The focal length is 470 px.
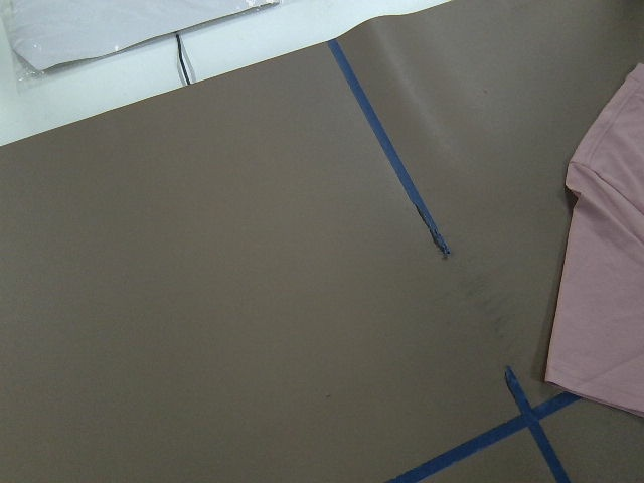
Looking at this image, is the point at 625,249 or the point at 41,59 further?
the point at 41,59

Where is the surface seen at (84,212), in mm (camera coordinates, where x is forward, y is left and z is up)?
(416, 212, 28)

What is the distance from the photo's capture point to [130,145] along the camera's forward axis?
17.26 inches

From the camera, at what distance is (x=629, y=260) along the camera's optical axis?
424mm

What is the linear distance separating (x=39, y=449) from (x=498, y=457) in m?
0.35

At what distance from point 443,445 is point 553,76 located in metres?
0.38

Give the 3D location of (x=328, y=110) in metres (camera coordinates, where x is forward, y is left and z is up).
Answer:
(0.460, -0.006, 0.132)

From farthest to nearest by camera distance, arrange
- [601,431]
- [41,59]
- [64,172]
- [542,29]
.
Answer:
[41,59] → [542,29] → [64,172] → [601,431]

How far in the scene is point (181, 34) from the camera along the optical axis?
60.3cm

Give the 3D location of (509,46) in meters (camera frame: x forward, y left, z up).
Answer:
(0.494, -0.198, 0.209)

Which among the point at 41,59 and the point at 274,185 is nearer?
the point at 274,185

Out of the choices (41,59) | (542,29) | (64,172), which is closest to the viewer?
(64,172)

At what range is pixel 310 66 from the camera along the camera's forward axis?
1.558 ft

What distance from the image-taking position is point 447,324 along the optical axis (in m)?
0.40

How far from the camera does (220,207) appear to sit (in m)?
0.42

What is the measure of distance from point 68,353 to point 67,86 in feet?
1.18

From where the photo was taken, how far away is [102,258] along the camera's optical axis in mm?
403

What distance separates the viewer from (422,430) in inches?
14.59

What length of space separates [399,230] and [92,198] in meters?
0.28

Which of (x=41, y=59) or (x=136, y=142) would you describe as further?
(x=41, y=59)

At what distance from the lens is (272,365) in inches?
15.02

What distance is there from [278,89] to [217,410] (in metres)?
0.30

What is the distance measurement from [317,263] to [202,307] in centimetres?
10.4
